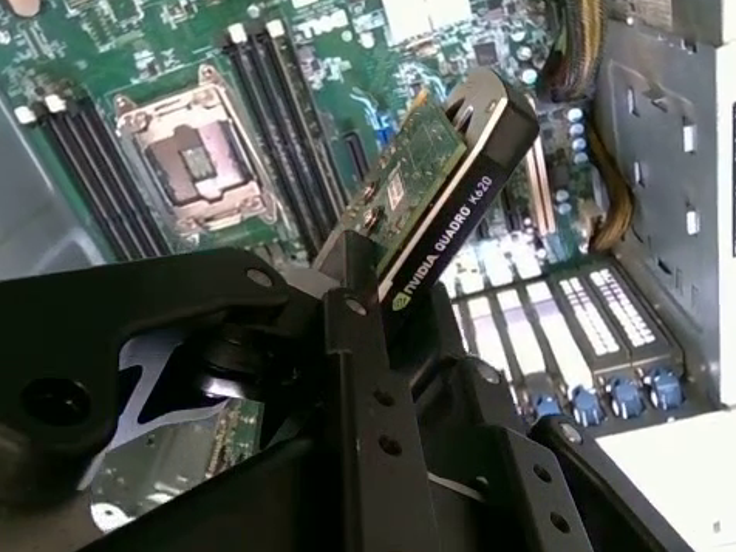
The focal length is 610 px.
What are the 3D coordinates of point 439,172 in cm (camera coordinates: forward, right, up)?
(13.5, 1.6, 2.3)

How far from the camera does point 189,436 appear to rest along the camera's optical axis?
0.383m

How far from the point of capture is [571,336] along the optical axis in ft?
1.167

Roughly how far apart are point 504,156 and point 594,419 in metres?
0.225

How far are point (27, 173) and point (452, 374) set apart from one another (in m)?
0.332

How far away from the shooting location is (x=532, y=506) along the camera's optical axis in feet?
0.261

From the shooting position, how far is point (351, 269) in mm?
134

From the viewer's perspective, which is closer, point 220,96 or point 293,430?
point 293,430

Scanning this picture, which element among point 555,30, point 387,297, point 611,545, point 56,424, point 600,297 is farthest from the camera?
point 600,297

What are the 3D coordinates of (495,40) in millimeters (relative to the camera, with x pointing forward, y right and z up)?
(347, 71, 131)

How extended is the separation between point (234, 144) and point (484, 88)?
0.262 metres

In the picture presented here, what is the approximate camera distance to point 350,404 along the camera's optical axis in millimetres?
85

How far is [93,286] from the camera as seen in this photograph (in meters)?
0.085

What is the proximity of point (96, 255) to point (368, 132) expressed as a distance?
0.201m

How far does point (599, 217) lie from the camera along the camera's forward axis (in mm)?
374

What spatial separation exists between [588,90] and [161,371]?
0.835ft

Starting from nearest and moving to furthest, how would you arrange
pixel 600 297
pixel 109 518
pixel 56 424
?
pixel 56 424
pixel 109 518
pixel 600 297

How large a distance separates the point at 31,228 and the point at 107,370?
12.85 inches

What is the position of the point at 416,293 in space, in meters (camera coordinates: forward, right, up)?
(0.138, 0.011, -0.004)

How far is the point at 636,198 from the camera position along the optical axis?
33.8 centimetres

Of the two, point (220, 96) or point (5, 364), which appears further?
point (220, 96)

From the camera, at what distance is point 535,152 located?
0.362 meters

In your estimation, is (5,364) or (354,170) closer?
(5,364)
